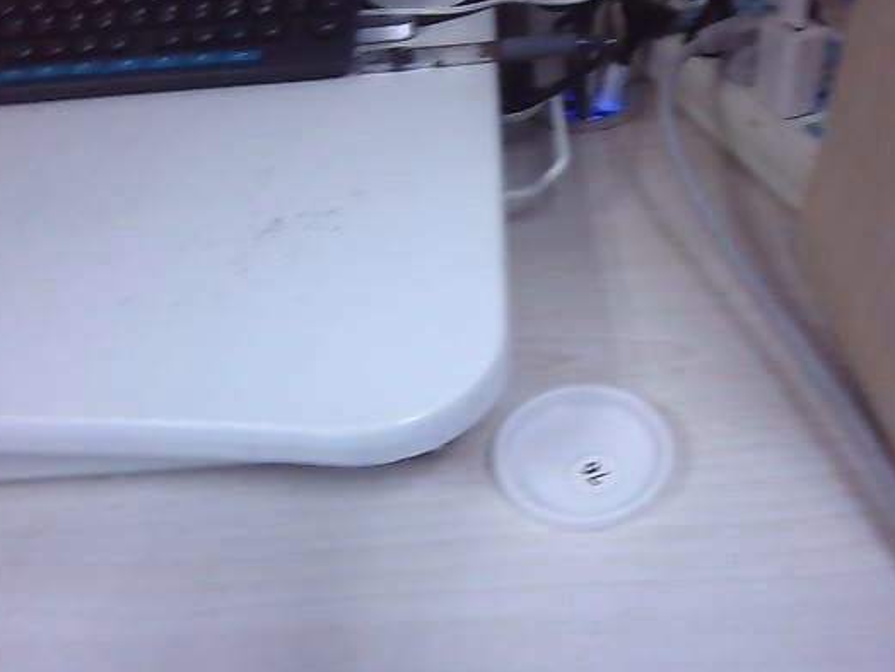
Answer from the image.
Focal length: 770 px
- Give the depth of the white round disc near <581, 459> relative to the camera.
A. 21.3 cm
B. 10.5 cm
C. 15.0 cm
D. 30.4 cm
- D. 30.4 cm
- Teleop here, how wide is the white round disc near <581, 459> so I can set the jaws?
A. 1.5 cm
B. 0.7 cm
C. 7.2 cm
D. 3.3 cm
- C. 7.2 cm
